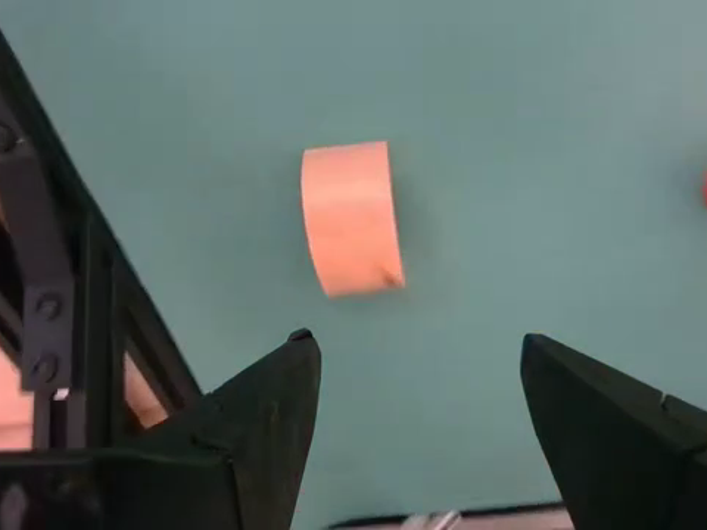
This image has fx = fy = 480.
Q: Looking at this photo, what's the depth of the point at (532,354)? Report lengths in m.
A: 0.097 m
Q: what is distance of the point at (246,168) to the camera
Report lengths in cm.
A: 16.6 cm
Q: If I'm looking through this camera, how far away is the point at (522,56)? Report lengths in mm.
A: 142 mm
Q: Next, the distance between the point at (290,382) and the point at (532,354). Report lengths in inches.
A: 2.0 in
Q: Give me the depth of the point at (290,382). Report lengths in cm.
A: 8.2 cm
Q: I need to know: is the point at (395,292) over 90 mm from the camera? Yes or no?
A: yes
